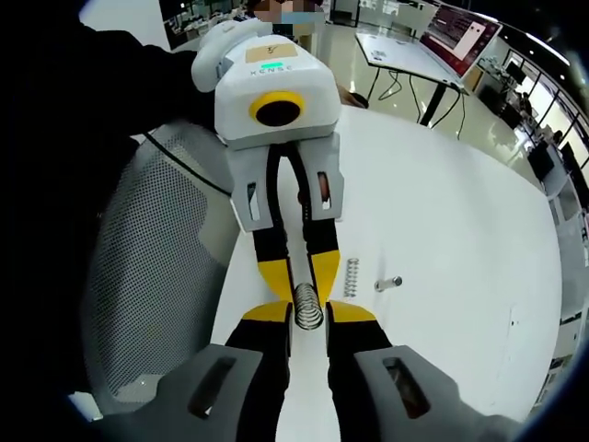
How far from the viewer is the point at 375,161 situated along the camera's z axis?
34.1 centimetres

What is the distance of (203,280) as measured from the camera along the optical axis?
255mm

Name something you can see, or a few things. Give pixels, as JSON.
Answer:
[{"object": "mesh chair", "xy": [155, 238]}]

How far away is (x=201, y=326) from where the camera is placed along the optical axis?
24.1 centimetres

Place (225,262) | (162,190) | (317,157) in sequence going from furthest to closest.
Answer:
(225,262) > (162,190) > (317,157)

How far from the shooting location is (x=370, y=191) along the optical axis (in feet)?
1.019

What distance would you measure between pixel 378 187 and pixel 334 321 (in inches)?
11.01

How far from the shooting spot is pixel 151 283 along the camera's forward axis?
17.6 centimetres

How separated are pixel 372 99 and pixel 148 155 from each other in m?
2.077

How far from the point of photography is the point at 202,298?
0.251 m

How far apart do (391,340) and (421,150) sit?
1.261ft

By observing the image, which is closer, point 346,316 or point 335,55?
point 346,316

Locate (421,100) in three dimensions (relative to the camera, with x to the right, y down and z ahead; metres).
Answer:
(1.395, -1.389, 1.663)

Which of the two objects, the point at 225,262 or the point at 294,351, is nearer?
the point at 294,351

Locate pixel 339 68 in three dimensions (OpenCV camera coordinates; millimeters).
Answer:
(465, -1894, 1889)

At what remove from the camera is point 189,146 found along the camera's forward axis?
8.24 inches

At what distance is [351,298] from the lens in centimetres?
23.7

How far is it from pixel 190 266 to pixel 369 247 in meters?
0.255
